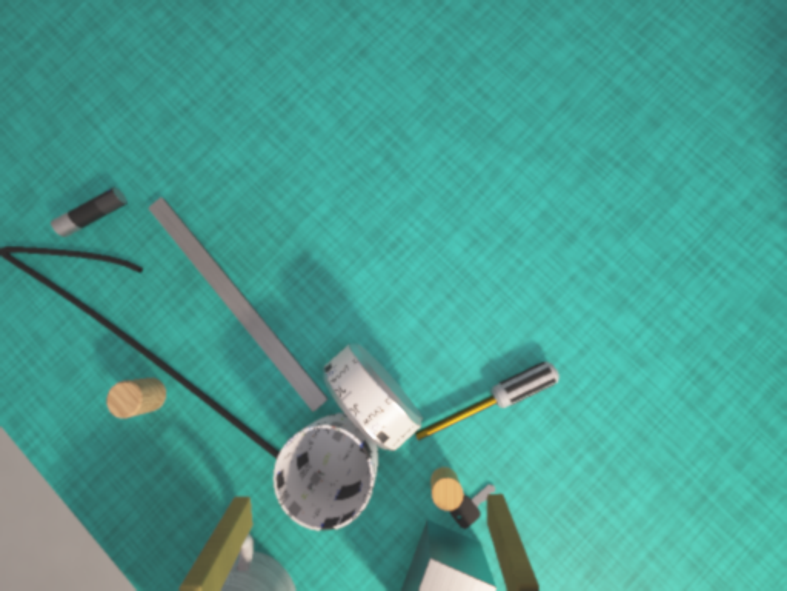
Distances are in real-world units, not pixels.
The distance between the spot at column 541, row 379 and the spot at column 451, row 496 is 120 mm.
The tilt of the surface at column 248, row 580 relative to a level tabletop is 90°.
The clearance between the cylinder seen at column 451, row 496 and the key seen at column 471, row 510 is 6 mm.
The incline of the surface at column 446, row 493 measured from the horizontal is 0°.
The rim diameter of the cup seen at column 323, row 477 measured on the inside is 66 mm.
